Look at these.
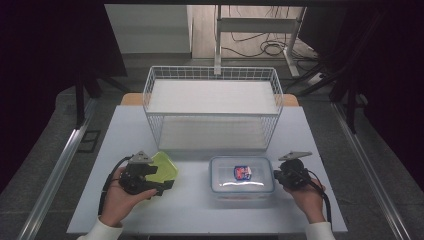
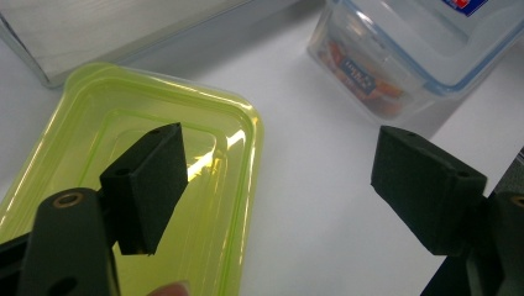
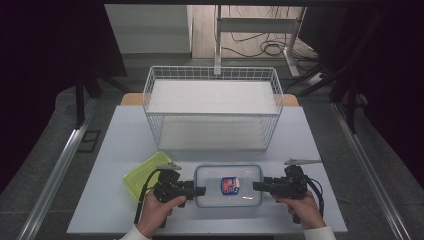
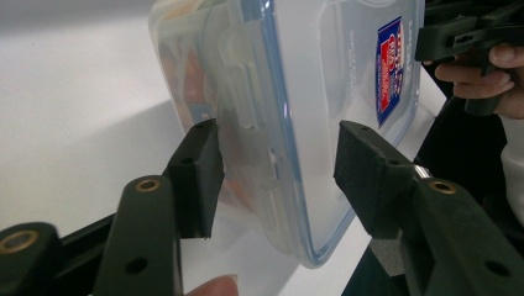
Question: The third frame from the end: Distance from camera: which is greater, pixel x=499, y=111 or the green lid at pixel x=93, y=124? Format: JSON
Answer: {"value": "pixel x=499, y=111"}

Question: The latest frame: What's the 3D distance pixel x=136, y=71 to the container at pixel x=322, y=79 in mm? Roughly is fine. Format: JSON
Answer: {"value_mm": 114}

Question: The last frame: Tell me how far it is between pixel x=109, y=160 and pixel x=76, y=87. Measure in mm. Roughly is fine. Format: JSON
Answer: {"value_mm": 43}

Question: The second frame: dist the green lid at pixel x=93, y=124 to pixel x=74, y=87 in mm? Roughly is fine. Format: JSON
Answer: {"value_mm": 23}

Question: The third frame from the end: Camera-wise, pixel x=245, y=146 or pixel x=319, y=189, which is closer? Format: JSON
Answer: {"value": "pixel x=245, y=146"}

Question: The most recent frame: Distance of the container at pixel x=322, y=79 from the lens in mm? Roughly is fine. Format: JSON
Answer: {"value_mm": 120}

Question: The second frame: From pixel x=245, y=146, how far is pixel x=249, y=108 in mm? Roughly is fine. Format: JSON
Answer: {"value_mm": 23}

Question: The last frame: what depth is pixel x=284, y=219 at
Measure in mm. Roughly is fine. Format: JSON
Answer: {"value_mm": 114}

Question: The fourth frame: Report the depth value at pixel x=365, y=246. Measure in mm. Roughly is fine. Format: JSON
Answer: {"value_mm": 212}

